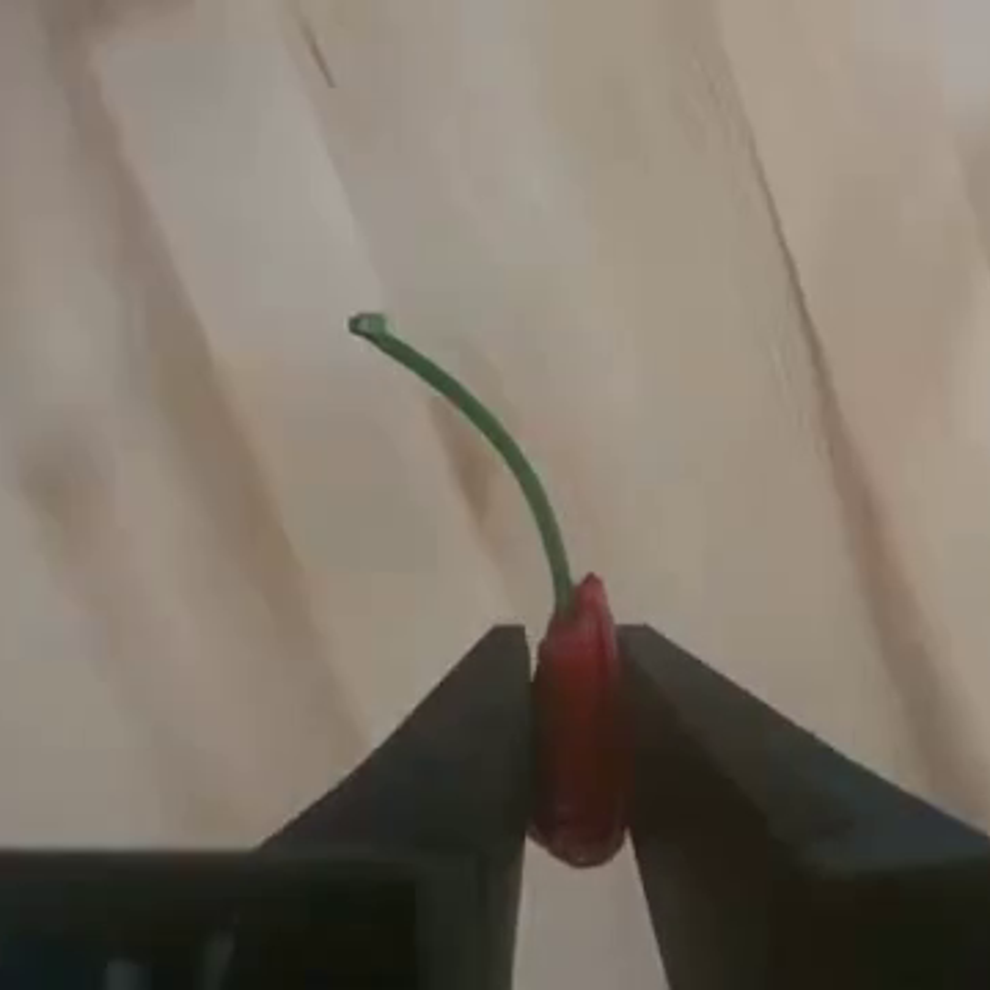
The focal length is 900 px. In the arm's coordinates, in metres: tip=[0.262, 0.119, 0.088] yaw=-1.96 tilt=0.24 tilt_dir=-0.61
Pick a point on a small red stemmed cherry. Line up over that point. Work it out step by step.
Small red stemmed cherry: at (576, 749)
Spot straight below the gripper: (582, 651)
Offset right in the image ≈ -0.003 m
Offset up in the image ≈ -0.006 m
Image right, in the arm's axes = (cos(yaw), sin(yaw)) = (cos(-1.96), sin(-1.96)) = (-0.379, -0.925)
Image up, in the arm's axes = (-sin(yaw), cos(yaw)) = (0.925, -0.379)
Move = offset right × image right + offset up × image up = -0.003 × (-0.379, -0.925) + (-0.006) × (0.925, -0.379) = (-0.004, 0.005) m
Goal = tip + move = (0.262, 0.119) + (-0.004, 0.005) = (0.258, 0.124) m
Length of the move = √((-0.004)² + 0.005²) = 0.006 m
Already lined up (within 0.02 m)? 0.006 < 0.02, so yes
